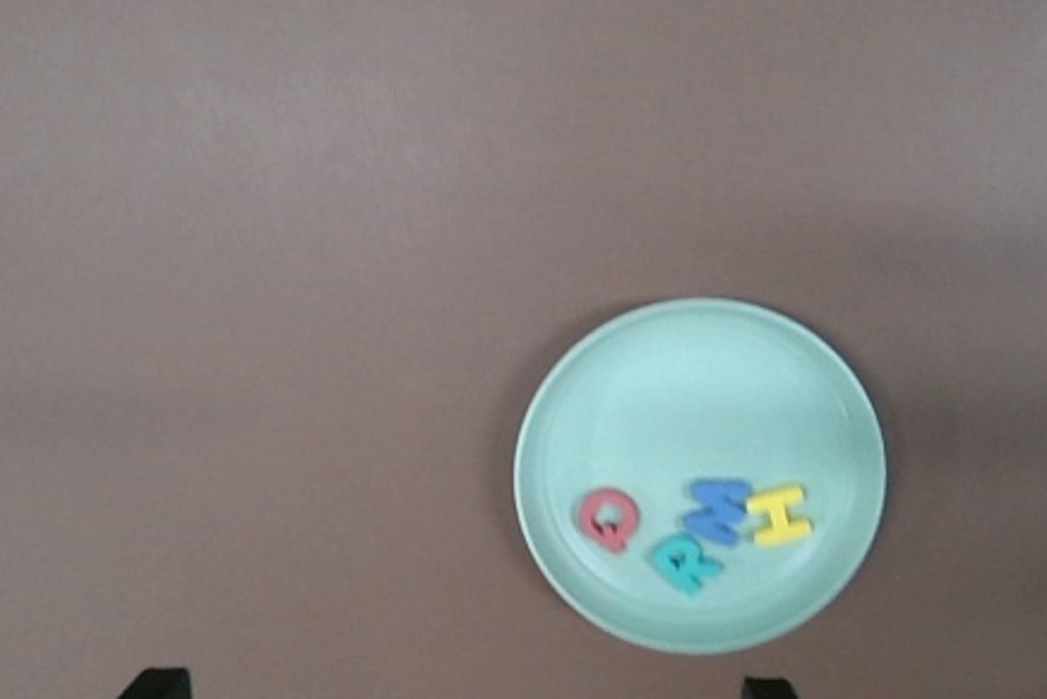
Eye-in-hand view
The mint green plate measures 20 centimeters across.
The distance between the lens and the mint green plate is 52 centimeters.
